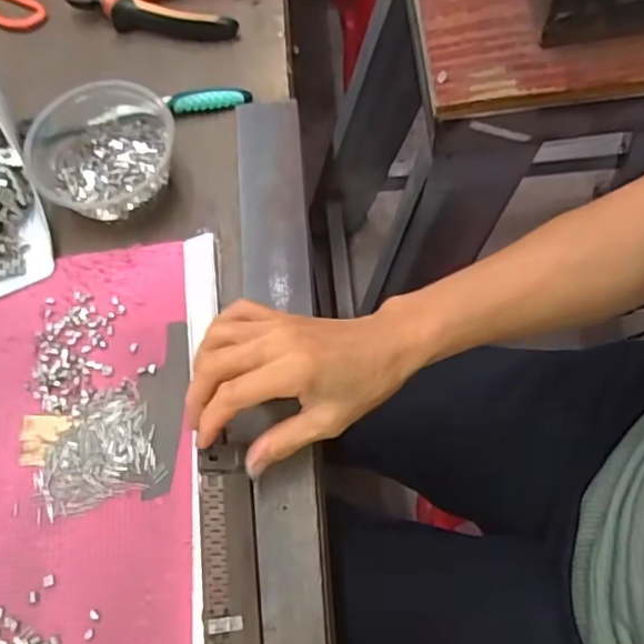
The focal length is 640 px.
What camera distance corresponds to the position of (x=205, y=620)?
352 millimetres

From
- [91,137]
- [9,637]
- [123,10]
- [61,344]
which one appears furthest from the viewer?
[123,10]

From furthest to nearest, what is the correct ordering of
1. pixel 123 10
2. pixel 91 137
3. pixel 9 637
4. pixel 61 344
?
pixel 123 10
pixel 91 137
pixel 61 344
pixel 9 637

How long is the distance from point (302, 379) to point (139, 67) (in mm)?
366

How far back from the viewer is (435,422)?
1.986 feet

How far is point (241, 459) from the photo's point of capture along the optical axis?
398 millimetres

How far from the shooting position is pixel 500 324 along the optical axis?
1.342 feet

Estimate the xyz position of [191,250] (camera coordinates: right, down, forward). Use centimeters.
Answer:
(-9.6, -4.8, 47.7)

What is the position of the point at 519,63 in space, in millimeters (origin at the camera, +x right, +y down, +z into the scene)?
(165, -212, 589)

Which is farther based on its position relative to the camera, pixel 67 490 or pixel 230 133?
pixel 230 133

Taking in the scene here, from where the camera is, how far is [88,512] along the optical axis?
39.8 centimetres

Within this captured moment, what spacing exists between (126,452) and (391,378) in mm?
180

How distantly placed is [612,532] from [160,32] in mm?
535

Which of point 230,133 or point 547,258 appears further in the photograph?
point 230,133

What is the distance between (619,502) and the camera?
1.487 feet

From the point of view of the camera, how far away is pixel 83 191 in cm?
49.8

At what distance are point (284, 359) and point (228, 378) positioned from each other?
39mm

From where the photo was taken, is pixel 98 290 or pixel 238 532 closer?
pixel 238 532

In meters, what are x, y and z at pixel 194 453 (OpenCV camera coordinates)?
(-0.081, 0.085, 0.396)

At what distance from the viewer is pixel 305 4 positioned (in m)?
1.610

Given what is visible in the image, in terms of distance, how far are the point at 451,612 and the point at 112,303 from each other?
346mm

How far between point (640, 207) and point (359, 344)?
18.9 centimetres

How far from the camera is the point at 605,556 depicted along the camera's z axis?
1.449 feet
